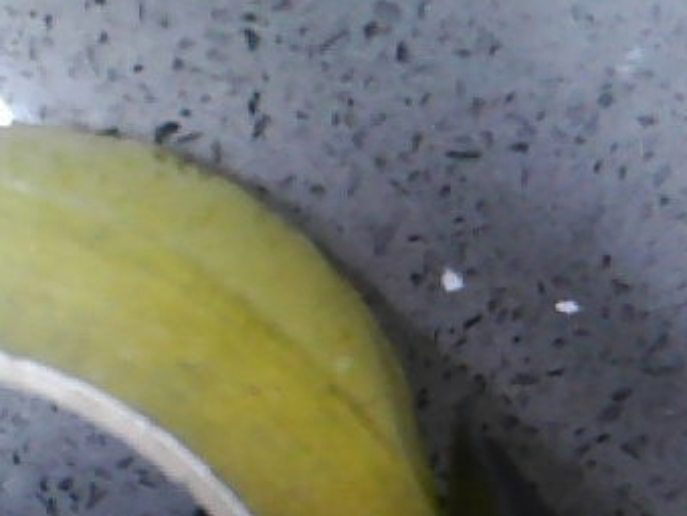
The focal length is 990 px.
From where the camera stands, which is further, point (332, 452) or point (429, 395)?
point (429, 395)

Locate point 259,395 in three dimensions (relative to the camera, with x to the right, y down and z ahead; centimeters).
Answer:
(-0.7, 1.2, 8.6)

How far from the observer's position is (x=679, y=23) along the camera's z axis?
0.486 feet

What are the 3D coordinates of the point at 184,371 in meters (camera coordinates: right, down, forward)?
(-0.013, 0.009, 0.083)

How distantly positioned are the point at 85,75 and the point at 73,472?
2.24 inches

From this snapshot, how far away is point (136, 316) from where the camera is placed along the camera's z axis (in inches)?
3.27

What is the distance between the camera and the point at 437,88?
5.72 inches

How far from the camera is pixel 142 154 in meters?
0.124

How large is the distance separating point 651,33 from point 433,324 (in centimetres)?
5.4

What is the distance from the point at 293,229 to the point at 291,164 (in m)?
0.010

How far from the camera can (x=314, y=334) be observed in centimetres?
9.5

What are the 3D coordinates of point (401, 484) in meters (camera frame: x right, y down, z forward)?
(0.005, 0.020, 0.090)

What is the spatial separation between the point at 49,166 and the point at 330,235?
0.056 meters

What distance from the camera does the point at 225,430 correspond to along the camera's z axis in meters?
0.085

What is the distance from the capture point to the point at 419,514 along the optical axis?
9.1 cm

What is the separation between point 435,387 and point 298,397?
66 mm

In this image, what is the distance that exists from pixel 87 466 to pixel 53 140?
0.171 feet

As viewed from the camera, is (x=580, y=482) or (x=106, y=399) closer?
(x=106, y=399)

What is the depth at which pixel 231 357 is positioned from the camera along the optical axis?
0.085 metres

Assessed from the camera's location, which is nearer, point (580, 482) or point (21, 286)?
point (21, 286)

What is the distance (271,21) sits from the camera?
0.465 ft
